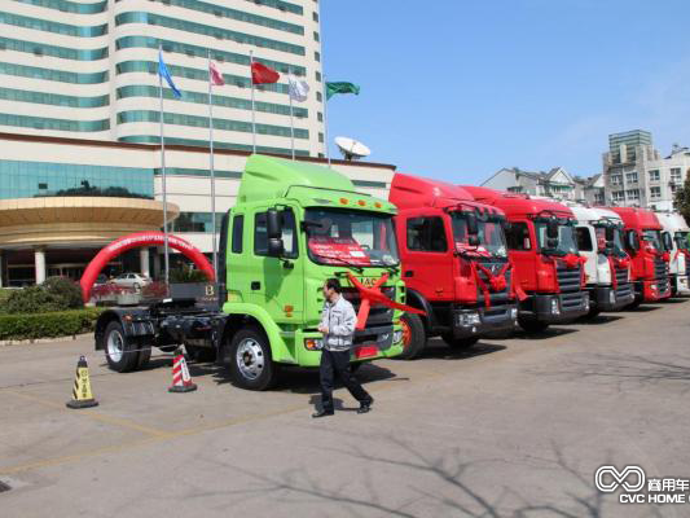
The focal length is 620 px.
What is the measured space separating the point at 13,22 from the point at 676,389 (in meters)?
72.7

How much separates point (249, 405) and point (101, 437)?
1.96 meters

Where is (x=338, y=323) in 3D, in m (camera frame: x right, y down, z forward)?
(-0.08, 0.77, 7.40)

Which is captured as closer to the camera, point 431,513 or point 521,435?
point 431,513

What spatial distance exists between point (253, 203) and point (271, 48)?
235 ft

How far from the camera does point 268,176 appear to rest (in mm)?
9663

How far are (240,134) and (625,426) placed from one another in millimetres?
68674

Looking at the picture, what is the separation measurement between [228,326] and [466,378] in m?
3.81

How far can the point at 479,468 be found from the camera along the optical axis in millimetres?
5298

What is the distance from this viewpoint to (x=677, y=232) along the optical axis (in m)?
22.9

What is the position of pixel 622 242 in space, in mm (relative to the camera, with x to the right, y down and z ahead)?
(8052, -470, 17962)

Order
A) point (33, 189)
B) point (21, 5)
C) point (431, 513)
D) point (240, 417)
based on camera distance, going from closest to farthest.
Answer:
point (431, 513)
point (240, 417)
point (33, 189)
point (21, 5)

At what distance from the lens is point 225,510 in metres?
4.57

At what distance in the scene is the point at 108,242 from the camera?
4354 cm

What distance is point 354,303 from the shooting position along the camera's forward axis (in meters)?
8.66

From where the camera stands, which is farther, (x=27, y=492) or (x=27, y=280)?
(x=27, y=280)

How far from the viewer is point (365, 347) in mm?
8719

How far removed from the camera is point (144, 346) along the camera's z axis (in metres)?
11.5

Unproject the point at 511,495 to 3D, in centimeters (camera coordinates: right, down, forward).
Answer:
(125, 177, 464)

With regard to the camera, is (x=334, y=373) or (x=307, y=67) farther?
(x=307, y=67)

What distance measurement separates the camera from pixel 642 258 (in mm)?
19260

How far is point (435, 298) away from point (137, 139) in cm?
5893

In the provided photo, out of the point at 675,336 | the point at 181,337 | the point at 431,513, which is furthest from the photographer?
the point at 675,336
